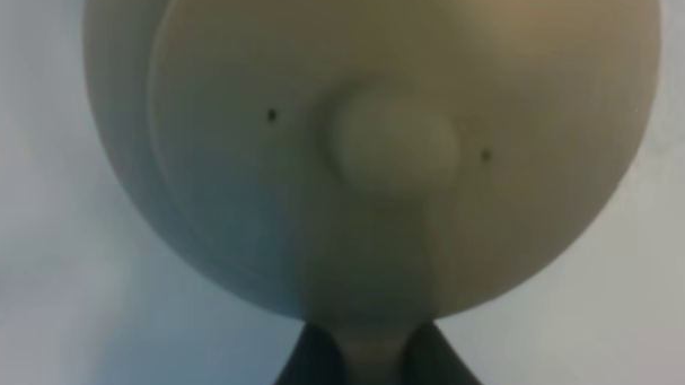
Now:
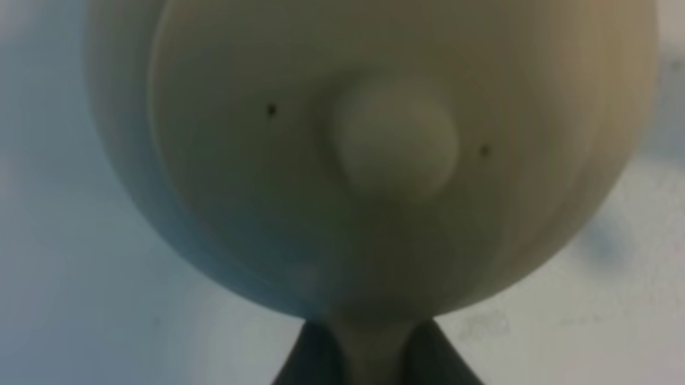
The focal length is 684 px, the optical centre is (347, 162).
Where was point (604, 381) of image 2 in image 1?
[560, 268]
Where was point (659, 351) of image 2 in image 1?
[586, 241]
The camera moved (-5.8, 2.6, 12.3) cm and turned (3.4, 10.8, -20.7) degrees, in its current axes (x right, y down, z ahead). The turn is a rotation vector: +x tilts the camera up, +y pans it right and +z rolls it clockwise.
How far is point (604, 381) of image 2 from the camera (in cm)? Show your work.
In image 1: (560, 268)
Lens distortion: small
With the camera's turn undone = (560, 268) rotated by (-3.4, -10.8, 20.7) degrees = (373, 350)
Parallax in x = 373 - 604 = -231 px
Pixels from centre = 373 - 347 = 26 px
Depth = (focal length * move right - pixels from centre * move ahead) / parallax = (684 * (-5.8) - 26 * 12.3) / (-231) = (-3967.2 - 319.8) / (-231) = -4287 / (-231) = 18.6 cm
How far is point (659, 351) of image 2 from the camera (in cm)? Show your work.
In image 1: (586, 241)
Lens distortion: small
With the camera's turn undone = (586, 241) rotated by (-3.4, -10.8, 20.7) degrees = (405, 332)
Parallax in x = 405 - 659 = -254 px
Pixels from centre = 405 - 347 = 58 px
Depth = (focal length * move right - pixels from centre * move ahead) / parallax = (684 * (-5.8) - 58 * 12.3) / (-254) = (-3967.2 - 713.4) / (-254) = -4680.6 / (-254) = 18.4 cm
